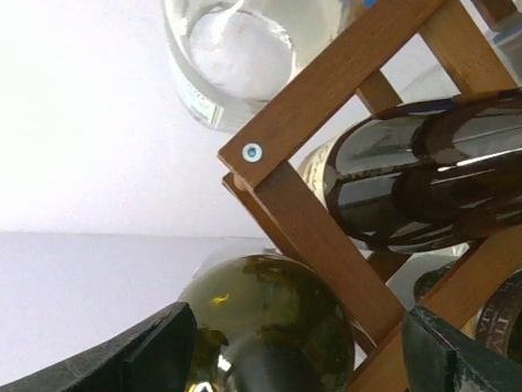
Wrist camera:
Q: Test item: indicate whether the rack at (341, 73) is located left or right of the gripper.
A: Right
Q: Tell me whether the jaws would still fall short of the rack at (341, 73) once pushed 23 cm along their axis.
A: No
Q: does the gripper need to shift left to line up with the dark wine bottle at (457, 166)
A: No
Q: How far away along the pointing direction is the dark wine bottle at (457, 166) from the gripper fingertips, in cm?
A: 5.0 cm
